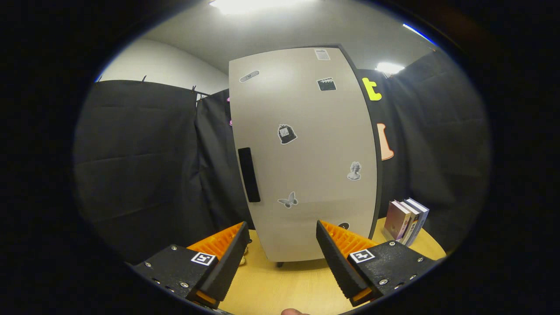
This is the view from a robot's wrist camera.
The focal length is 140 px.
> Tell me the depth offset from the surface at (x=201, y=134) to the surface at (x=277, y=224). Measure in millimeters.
-662 millimeters
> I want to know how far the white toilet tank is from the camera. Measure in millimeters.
not in the image
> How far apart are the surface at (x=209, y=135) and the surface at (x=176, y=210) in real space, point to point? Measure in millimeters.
689 millimeters
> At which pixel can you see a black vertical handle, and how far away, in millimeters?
(x=249, y=174), 315 millimeters
